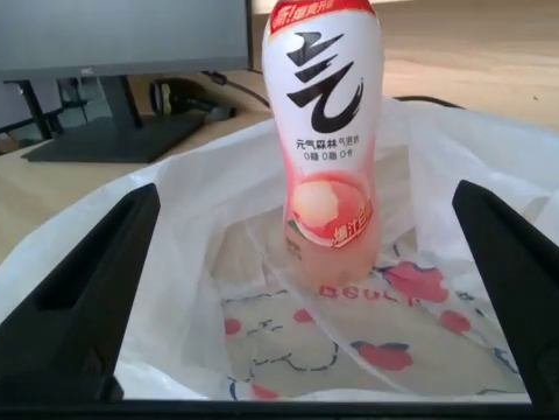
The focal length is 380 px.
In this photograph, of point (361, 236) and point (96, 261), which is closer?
point (96, 261)

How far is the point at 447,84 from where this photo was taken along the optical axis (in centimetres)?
46.7

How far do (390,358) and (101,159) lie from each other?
1.530 feet

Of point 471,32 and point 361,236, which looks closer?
point 361,236

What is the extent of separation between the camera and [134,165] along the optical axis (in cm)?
50.8

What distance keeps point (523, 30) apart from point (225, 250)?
1.273 ft

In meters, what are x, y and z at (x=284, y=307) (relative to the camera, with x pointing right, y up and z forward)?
(0.004, -0.064, 0.249)

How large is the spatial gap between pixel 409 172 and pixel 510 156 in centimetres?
6.7

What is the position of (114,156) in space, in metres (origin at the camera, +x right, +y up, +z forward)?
(-0.224, 0.072, 0.518)

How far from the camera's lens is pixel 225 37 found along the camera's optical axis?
0.46m

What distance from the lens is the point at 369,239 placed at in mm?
245

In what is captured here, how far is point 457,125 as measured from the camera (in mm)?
269

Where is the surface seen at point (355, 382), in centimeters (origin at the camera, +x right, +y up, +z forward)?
(3.9, -8.8, 19.3)

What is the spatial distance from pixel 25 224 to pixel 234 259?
0.838 ft

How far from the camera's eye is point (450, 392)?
0.606 ft

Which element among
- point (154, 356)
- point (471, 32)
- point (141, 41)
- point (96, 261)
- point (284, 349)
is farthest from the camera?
point (141, 41)

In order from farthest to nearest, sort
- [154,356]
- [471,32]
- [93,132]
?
[93,132], [471,32], [154,356]

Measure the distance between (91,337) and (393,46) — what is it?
1.656 ft

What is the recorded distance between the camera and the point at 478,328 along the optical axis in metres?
0.22

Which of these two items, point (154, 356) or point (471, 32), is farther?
point (471, 32)

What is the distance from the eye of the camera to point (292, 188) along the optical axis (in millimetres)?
232

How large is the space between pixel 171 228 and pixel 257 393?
12.2 centimetres

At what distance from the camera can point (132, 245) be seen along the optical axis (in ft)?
0.32
